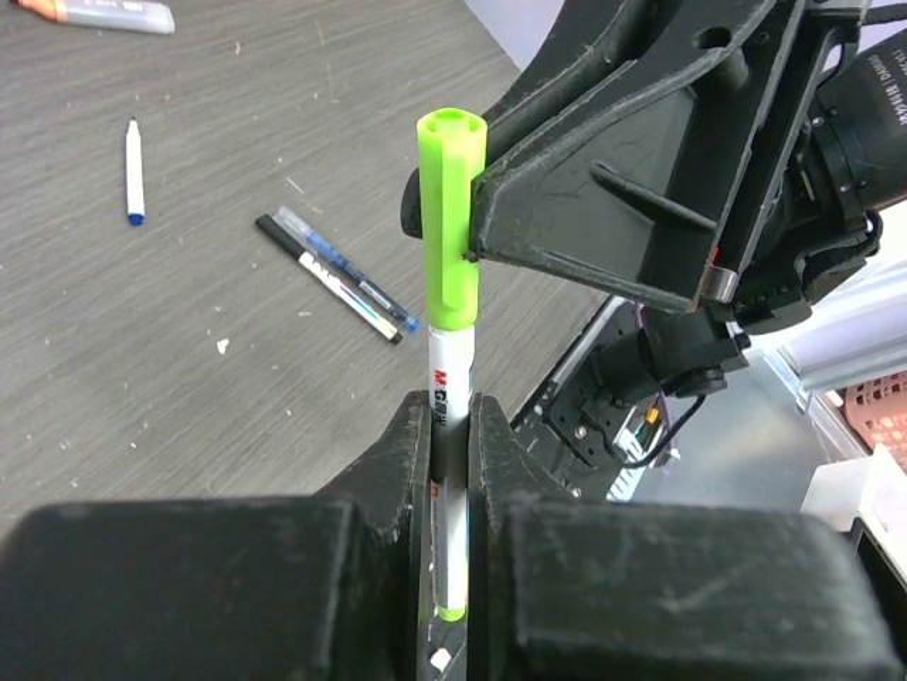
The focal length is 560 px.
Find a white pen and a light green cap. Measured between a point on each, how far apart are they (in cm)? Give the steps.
White pen: at (133, 141), depth ~ 38.8 cm
Light green cap: at (451, 134), depth ~ 9.6 cm
Gap across the image ~ 24.9 cm
Depth gap = 38.8 - 9.6 = 29.2 cm
Total distance = sqrt(gap across the image**2 + depth gap**2) = sqrt(24.9**2 + 29.2**2) = 38.4 cm
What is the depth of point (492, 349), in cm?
49.6
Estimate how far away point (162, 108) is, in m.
0.414
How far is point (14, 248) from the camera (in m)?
0.330
